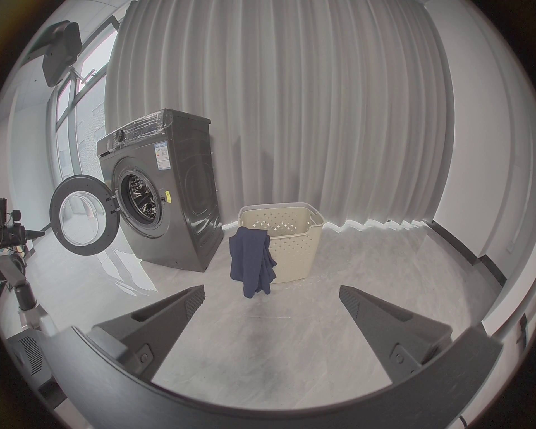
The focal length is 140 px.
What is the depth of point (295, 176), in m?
1.02
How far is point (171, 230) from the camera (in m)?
0.64
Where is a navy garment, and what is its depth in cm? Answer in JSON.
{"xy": [252, 264], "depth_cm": 56.0}
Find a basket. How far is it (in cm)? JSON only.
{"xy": [294, 225], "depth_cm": 84.6}
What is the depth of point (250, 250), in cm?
54.1
